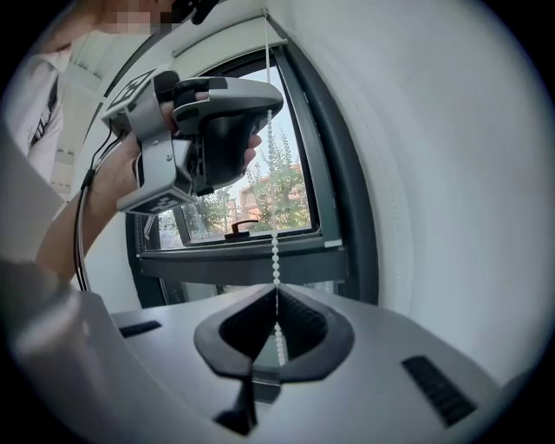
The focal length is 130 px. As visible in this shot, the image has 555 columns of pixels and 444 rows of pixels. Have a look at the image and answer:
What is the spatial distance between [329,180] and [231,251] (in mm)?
248

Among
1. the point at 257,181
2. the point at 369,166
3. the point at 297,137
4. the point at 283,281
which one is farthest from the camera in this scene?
the point at 257,181

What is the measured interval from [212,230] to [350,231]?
56.6 cm

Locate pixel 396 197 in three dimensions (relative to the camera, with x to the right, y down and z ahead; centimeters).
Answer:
(14.1, -2.7, 12.2)

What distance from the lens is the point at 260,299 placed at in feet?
0.263

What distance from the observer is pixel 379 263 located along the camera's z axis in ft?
0.569

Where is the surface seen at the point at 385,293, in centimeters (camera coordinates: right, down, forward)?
(16.8, 11.5, 15.4)

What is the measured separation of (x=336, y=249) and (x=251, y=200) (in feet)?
1.226

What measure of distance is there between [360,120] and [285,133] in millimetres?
331

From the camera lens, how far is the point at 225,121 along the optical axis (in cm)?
11.4

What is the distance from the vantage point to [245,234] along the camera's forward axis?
0.534m

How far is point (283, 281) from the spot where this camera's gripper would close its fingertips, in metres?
0.173

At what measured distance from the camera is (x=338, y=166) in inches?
8.32

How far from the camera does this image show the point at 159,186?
0.259ft

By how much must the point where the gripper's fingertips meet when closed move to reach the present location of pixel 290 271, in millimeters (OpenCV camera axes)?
(33, 54, 152)

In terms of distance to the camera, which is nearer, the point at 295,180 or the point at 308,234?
the point at 308,234

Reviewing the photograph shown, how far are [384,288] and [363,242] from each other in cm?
8.3

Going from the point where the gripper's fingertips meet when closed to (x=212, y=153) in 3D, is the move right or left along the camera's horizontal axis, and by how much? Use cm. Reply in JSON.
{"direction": "left", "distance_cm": 6.3}

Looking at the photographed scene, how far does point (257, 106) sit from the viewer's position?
0.110m

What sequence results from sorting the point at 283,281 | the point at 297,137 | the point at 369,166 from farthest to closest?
the point at 297,137 → the point at 283,281 → the point at 369,166

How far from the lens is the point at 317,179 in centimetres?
23.8

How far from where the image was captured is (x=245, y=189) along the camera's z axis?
509 mm

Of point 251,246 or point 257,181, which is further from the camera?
point 257,181

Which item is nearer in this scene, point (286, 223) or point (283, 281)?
point (283, 281)

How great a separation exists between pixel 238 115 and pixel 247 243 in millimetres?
241

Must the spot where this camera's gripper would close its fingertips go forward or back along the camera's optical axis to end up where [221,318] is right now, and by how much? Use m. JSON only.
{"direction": "back", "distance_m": 0.056}

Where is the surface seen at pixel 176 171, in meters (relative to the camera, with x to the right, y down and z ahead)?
(-0.079, -0.038, 0.084)
